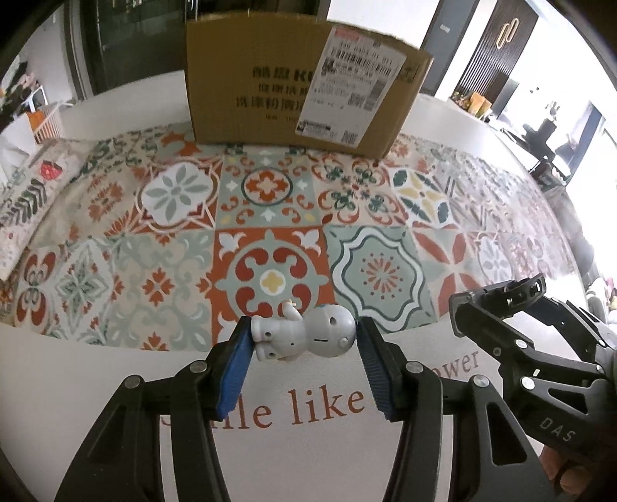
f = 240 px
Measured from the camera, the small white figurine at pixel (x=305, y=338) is 0.107 meters away.
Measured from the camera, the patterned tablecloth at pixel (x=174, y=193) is 0.201 meters away.
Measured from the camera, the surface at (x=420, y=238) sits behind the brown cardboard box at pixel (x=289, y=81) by 0.049 meters.
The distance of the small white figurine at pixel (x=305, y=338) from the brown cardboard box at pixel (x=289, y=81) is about 0.215 meters.
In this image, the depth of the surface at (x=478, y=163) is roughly 0.353 meters.
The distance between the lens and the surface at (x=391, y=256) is 0.206 meters.
